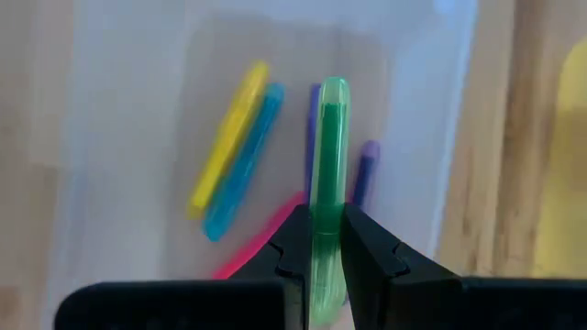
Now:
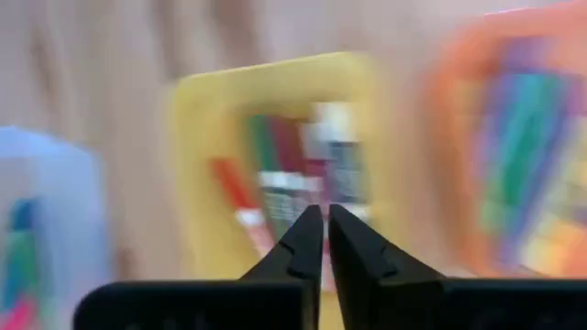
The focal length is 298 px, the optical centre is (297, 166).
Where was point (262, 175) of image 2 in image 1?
out of view
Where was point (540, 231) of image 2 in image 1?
out of view
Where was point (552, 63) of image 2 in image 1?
out of view
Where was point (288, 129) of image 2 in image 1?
out of view
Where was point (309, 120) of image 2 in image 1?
out of view
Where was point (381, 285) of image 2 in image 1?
on the gripper
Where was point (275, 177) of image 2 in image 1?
out of view
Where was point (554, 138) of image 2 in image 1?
out of view
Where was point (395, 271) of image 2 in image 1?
on the gripper
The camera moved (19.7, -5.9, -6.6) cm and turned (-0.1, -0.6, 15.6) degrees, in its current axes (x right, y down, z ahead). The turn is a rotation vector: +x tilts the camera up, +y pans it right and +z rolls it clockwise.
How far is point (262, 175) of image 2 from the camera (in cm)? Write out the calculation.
Same point in image 1: out of view, so can't triangulate
Estimated depth ≈ 22.6 cm
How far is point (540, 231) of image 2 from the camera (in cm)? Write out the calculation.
Same point in image 1: out of view, so can't triangulate
Estimated depth ≈ 20.0 cm
